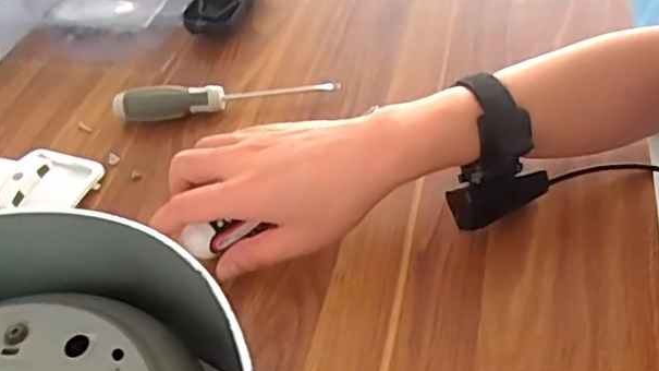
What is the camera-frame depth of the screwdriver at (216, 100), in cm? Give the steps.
Edge pixels: (118, 93), (339, 89)
Physical span across the view ~ 19.5 cm
Span in the image = sqrt((339 - 118)**2 + (93 - 89)**2) = 221 px
Focal length ~ 620 px
Distance from the camera = focal length * physical span / span in the image = 620 * 19.5 / 221 = 54.7 cm
